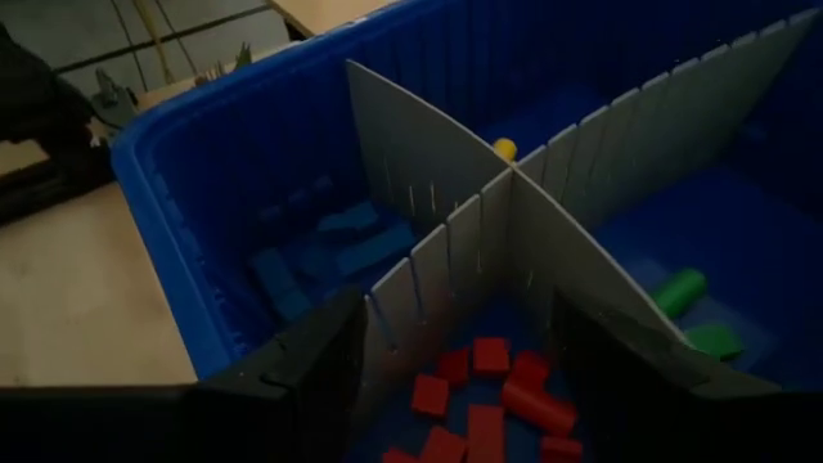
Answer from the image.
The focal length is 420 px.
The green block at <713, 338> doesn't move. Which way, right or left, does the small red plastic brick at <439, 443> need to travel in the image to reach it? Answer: right
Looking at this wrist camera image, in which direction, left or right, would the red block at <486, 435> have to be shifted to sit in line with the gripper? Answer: left
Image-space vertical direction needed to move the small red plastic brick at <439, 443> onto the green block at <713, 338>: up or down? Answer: up
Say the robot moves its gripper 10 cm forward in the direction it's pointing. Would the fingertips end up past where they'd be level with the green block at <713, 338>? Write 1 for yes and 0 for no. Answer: 0
